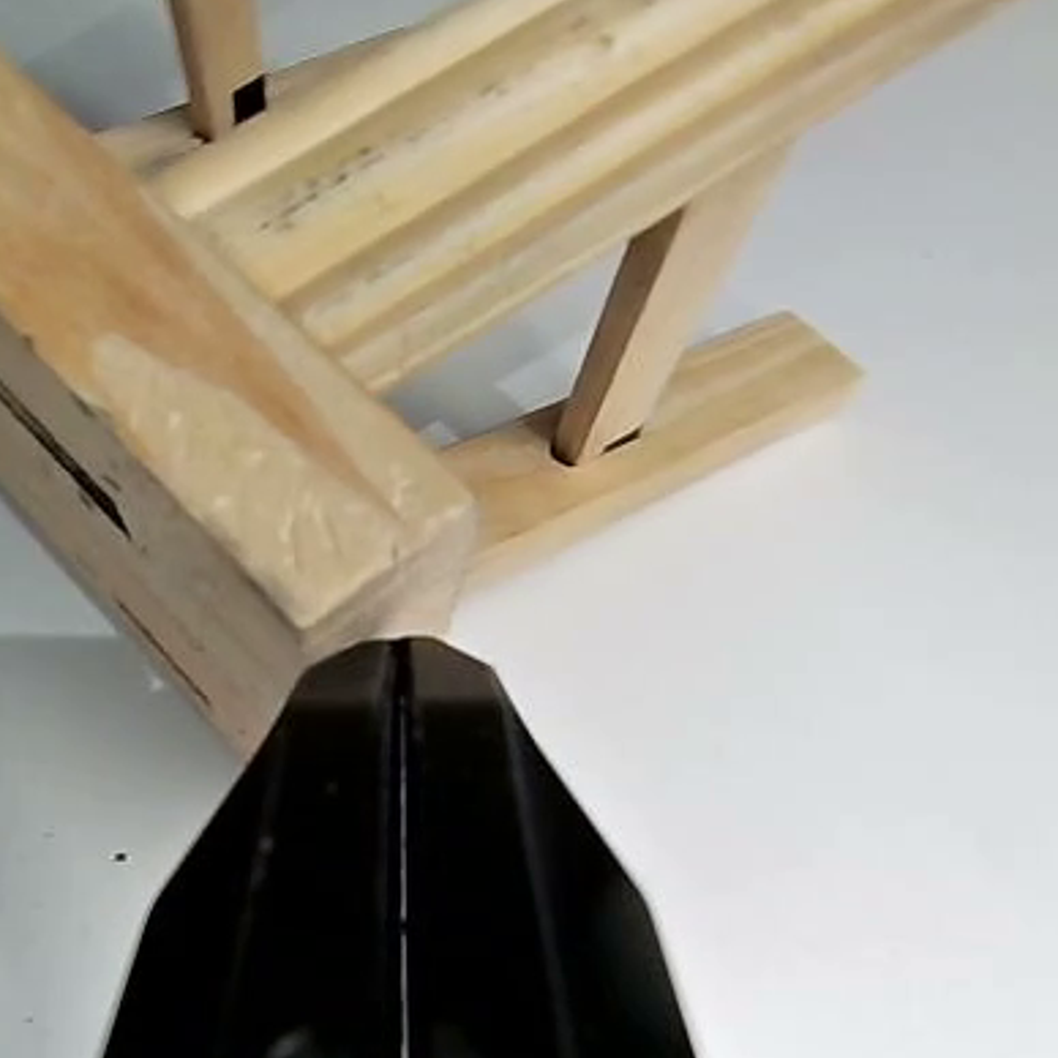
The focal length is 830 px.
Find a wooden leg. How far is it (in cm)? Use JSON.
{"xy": [224, 85], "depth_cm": 20.7}
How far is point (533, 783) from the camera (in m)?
0.070
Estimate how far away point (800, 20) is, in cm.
11.8
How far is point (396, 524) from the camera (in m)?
0.093
